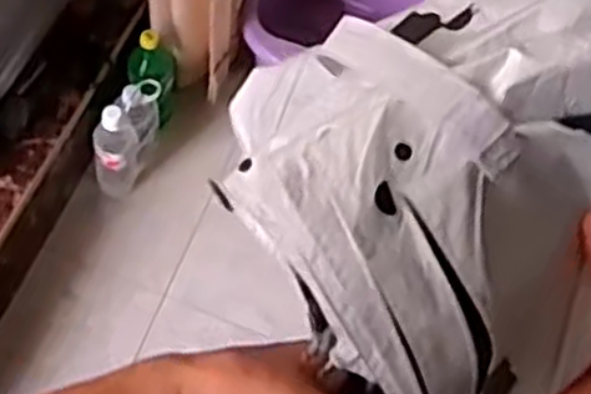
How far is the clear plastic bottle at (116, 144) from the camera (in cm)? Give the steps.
Edges: (114, 102), (121, 197)
Actual span ~ 16.3 cm
Apparent span = sqrt((121 - 114)**2 + (197 - 102)**2) = 95 px
Focal length ~ 910 px
Depth = focal length * actual span / apparent span = 910 * 16.3 / 95 = 156.1 cm
